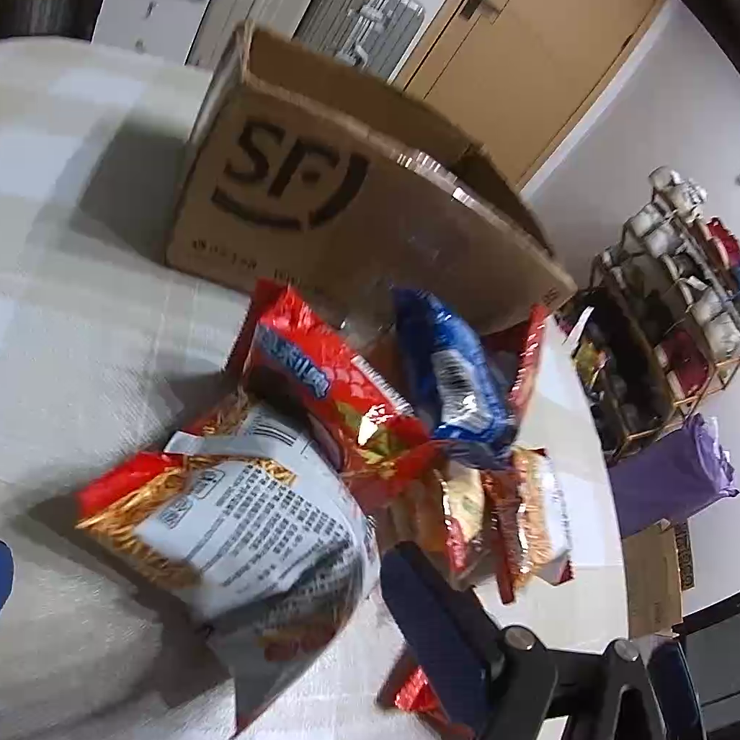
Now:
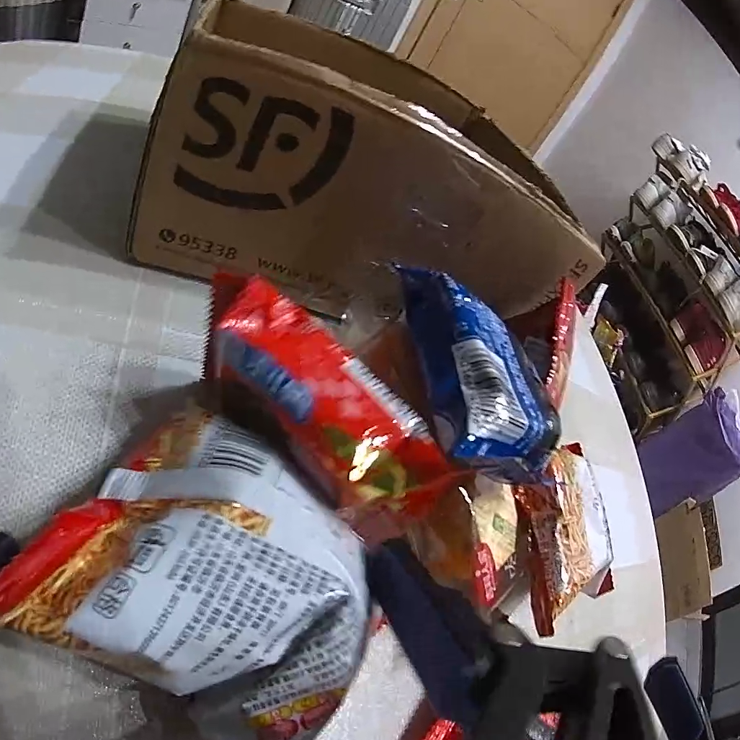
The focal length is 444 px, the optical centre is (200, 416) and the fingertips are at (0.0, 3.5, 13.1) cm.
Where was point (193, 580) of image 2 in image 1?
[235, 509]
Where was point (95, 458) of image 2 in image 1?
[133, 429]
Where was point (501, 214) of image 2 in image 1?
[484, 248]
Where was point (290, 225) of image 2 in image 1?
[304, 245]
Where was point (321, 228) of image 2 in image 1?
[330, 250]
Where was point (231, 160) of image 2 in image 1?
[263, 187]
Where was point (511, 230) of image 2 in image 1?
[491, 261]
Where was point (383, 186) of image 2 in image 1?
[386, 218]
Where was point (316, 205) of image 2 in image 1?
[328, 230]
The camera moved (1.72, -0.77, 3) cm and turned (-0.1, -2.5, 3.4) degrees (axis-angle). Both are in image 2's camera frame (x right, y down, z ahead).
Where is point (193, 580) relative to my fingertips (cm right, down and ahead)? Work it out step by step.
In image 1: (235, 509)
Lens distortion: small
Without the rotation = (235, 509) rotated by (0.1, 2.5, -3.4) degrees = (260, 506)
Disparity in y = 506 - 580 = -74 px
Pixels from centre = 506 - 416 = 90 px
Depth = (focal length × move down - pixels from centre × move ahead) / disparity = (444 × (-0.77) - 90 × 3) / (-74) = (-341.88 - 270) / (-74) = -611.88 / (-74) = 8.3 cm
Right of the camera = (x - centre x) × depth / focal length = (193 - 200) × 8.3 / 444 = -0.1 cm
Down from the camera = (y - centre y) × depth / focal length = (580 - 416) × 8.3 / 444 = 3.1 cm
Offset = (right, down, depth) - fingertips = (-0.1, 3.1, 8.3) - (0.0, 3.5, 13.1) = (-0.1, -0.4, -4.8) cm
Between the fingers? maybe
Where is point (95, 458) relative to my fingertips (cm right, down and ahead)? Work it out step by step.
In image 1: (133, 429)
Lens distortion: small
Without the rotation = (133, 429) rotated by (0.1, 2.5, -3.4) degrees = (154, 432)
Disparity in x = 154 - 95 = 59 px
Pixels from centre = 154 - 200 = -46 px
Depth = (focal length × move right - pixels from centre × move ahead) / disparity = (444 × 1.72 - (-46) × 3) / 59 = (763.68 - (-138)) / 59 = 901.68 / 59 = 15.3 cm
Right of the camera = (x - centre x) × depth / focal length = (95 - 200) × 15.3 / 444 = -3.6 cm
Down from the camera = (y - centre y) × depth / focal length = (458 - 416) × 15.3 / 444 = 1.4 cm
Offset = (right, down, depth) - fingertips = (-3.6, 1.4, 15.3) - (0.0, 3.5, 13.1) = (-3.6, -2.1, 2.2) cm
Between the fingers? no
